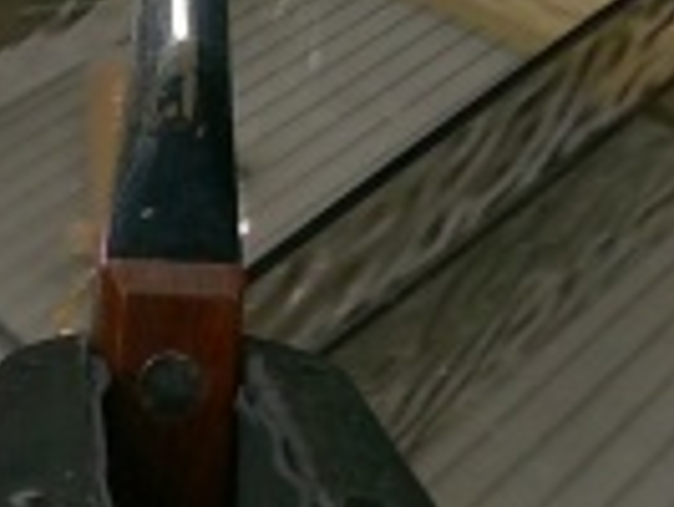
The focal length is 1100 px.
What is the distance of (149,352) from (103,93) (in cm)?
28.1

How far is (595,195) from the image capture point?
264 mm

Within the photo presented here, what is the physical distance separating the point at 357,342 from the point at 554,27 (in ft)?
0.727

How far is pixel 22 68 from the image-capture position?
350 millimetres

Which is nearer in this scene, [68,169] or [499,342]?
[499,342]

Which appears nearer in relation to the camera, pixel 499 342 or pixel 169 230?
pixel 169 230

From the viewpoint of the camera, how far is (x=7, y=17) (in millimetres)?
336

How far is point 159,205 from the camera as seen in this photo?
0.086 m

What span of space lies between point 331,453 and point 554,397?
0.709 ft

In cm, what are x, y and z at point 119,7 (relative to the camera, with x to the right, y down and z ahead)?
(-7.4, -8.4, 37.8)

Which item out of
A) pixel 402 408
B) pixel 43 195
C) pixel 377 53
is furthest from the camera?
pixel 377 53

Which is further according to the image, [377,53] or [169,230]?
[377,53]

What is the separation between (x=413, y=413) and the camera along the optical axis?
24.8 cm

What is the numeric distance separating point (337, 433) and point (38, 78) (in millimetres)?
298

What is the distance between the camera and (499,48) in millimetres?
397

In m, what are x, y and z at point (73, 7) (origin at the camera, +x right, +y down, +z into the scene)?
(-0.086, -0.081, 0.361)

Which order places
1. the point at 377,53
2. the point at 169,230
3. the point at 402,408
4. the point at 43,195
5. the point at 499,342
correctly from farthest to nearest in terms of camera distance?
the point at 377,53
the point at 43,195
the point at 499,342
the point at 402,408
the point at 169,230

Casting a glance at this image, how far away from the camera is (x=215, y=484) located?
8.7 cm

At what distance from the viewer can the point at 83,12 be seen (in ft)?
1.206

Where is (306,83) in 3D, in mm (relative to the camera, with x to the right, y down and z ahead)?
(-11, -55, 372)

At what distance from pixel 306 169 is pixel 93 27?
0.306ft

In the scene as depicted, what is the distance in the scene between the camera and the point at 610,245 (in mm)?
302
